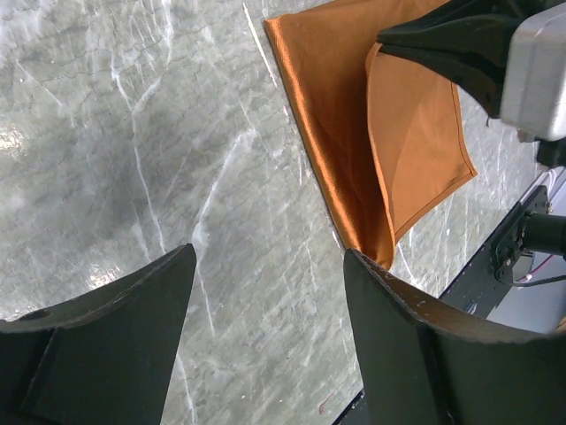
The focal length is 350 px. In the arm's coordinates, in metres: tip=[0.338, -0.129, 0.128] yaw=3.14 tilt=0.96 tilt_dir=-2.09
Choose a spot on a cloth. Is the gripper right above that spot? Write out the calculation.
Cloth: at (380, 126)
Where the gripper would land: (179, 227)
Gap right in the picture ~ 0.204 m
Gap up in the picture ~ 0.090 m
Picture right, in the arm's axes = (cos(yaw), sin(yaw)) = (cos(3.14), sin(3.14)) = (-1.000, 0.002)
Picture up, in the arm's axes = (-sin(yaw), cos(yaw)) = (-0.002, -1.000)
Move = gap right * picture right + gap up * picture up = 0.204 * (-1.000, 0.002) + 0.090 * (-0.002, -1.000) = (-0.204, -0.090) m
New position = tip + move = (0.338, -0.129) + (-0.204, -0.090) = (0.134, -0.219) m
Distance to move = sqrt((-0.204)**2 + (-0.090)**2) = 0.223 m
Lined up (within 0.02 m)? 0.223 >= 0.02, so no
